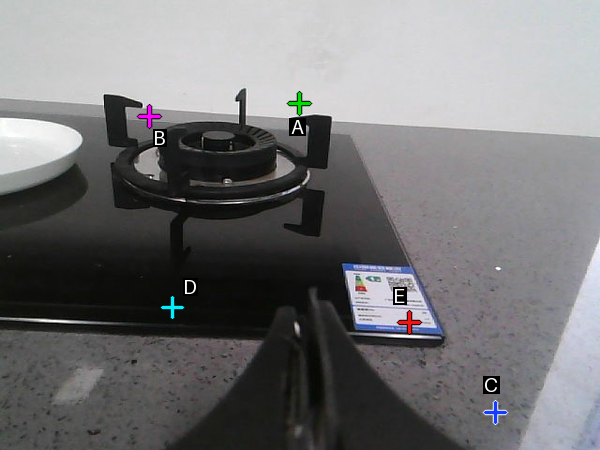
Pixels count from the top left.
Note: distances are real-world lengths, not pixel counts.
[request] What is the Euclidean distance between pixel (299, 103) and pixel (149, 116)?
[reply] About 21.6 cm, straight-line.
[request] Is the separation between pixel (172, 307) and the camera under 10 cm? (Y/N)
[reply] N
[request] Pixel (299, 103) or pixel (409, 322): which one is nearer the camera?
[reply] The nearer one is pixel (409, 322).
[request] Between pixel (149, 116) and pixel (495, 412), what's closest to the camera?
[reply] It looks like pixel (495, 412) is nearer.
